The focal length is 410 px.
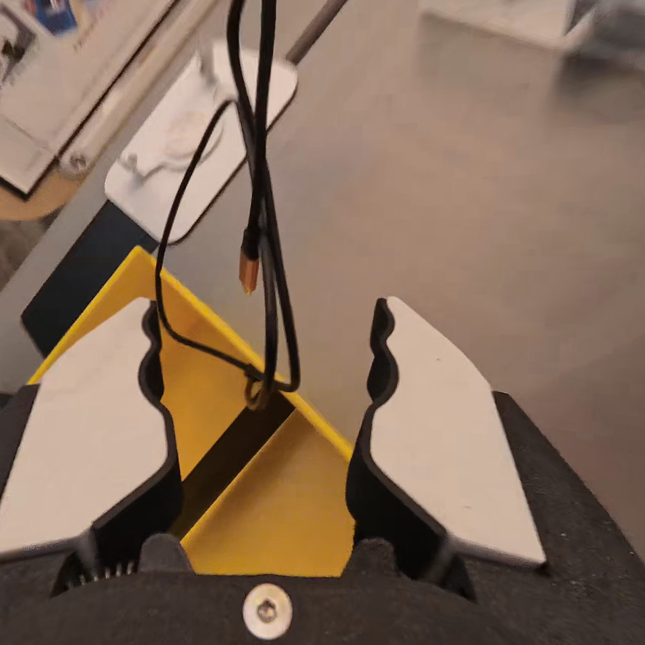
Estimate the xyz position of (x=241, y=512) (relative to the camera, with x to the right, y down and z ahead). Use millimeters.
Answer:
(-67, 151, 316)

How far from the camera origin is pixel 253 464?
0.32 metres

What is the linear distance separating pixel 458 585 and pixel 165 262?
0.41 meters

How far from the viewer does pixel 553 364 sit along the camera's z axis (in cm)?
28.5

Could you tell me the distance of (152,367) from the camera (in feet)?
0.30

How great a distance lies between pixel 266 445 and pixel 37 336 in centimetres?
32.5

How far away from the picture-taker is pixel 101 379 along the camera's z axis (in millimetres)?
84

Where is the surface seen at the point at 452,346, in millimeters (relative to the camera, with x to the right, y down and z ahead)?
(32, 6, 108)

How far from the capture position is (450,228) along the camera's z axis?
33.1 cm

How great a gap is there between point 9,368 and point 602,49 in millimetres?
639

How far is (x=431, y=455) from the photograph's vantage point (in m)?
0.08

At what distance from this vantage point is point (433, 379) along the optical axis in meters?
0.10

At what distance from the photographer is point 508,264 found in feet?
1.02

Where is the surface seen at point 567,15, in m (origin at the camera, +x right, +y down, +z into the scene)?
(0.170, -0.218, 0.317)

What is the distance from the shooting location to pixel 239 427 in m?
0.31
